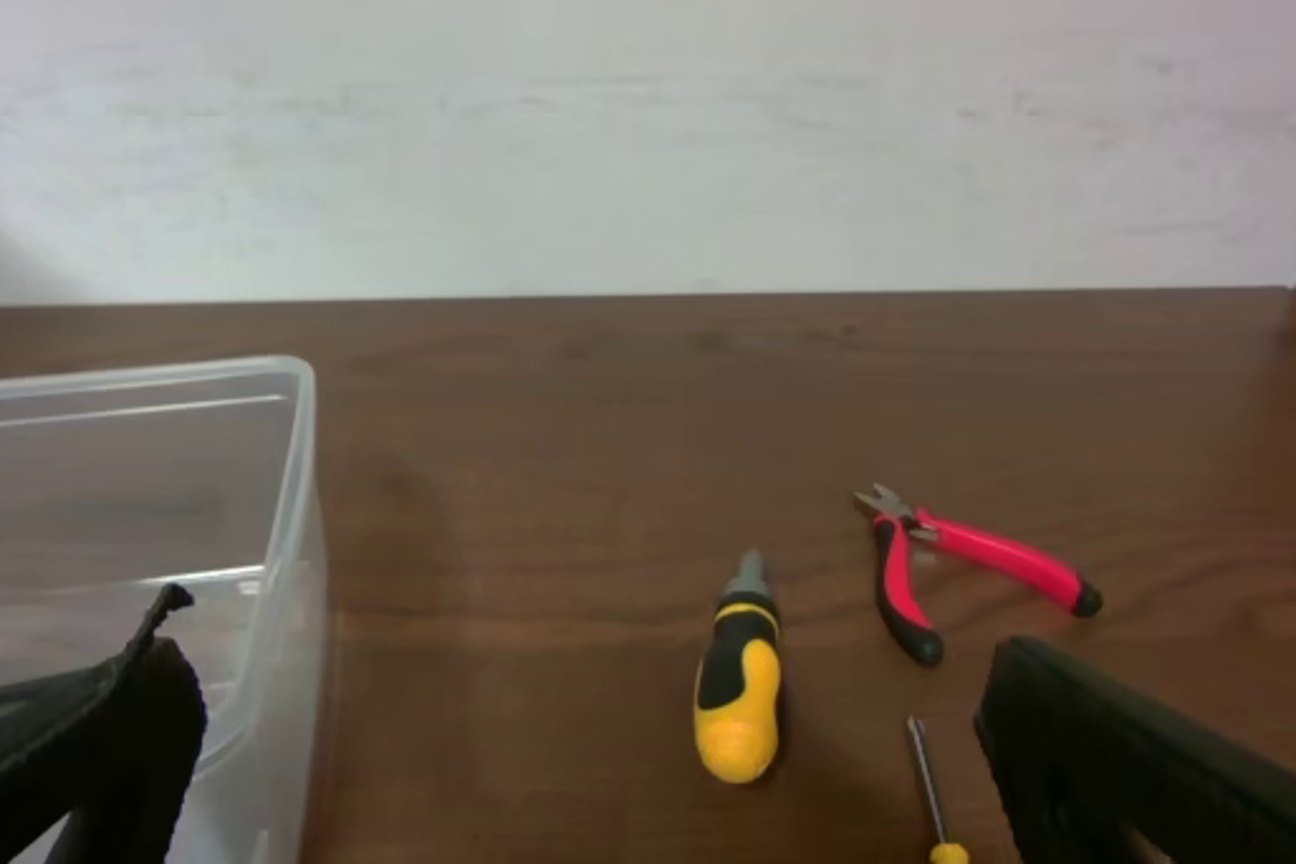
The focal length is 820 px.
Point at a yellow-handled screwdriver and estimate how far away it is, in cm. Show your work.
Location: (738, 670)
Edges: (701, 666), (779, 666)
Apparent span = 779 − 701 = 78 px
Actual span ≈ 2.6 cm
Distance = focal length × actual span / apparent span = 820 × 2.6 / 78 = 27.3 cm
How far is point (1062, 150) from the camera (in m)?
0.56
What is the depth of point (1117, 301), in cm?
59.6
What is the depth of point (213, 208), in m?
0.57
